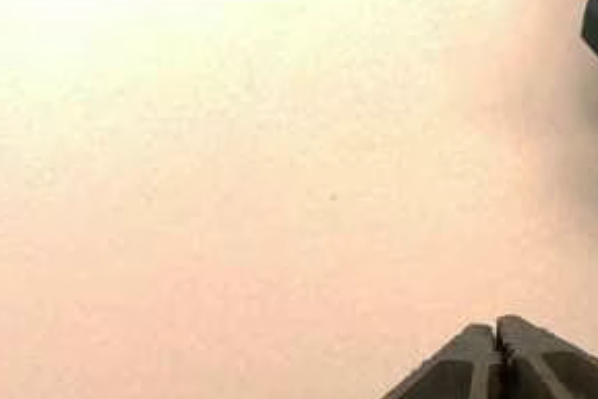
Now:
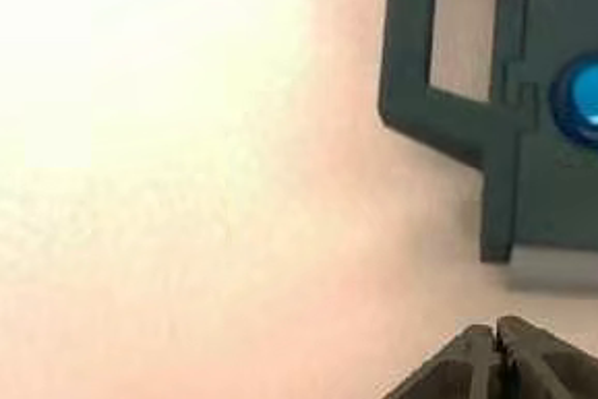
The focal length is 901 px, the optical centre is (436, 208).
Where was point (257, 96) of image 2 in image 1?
[461, 39]
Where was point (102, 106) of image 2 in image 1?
[334, 16]
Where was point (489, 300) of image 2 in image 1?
out of view
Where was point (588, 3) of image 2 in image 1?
out of view
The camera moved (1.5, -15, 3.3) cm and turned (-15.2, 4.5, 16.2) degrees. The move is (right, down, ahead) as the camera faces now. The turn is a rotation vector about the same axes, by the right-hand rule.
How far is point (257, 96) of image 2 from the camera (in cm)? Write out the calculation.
In image 1: (461, 39)
Lens distortion: small
Corrected for the turn = (461, 39) rotated by (15.2, -4.5, -16.2) degrees = (301, -216)
Parallax in y = -216 - 96 = -312 px
Pixels from centre = -216 - 208 = -424 px
Depth = (focal length × move down - pixels from centre × move ahead) / parallax = (901 × (-15) - (-424) × 3.3) / (-312) = (-13515 - (-1399.2)) / (-312) = -12115.8 / (-312) = 38.8 cm
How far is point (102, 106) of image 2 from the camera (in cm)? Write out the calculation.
In image 1: (334, 16)
Lens distortion: small
Corrected for the turn = (334, 16) rotated by (15.2, -4.5, -16.2) degrees = (157, -205)
Parallax in y = -205 - 106 = -311 px
Pixels from centre = -205 - 208 = -413 px
Depth = (focal length × move down - pixels from centre × move ahead) / parallax = (901 × (-15) - (-413) × 3.3) / (-311) = (-13515 - (-1362.9)) / (-311) = -12152.1 / (-311) = 39.1 cm
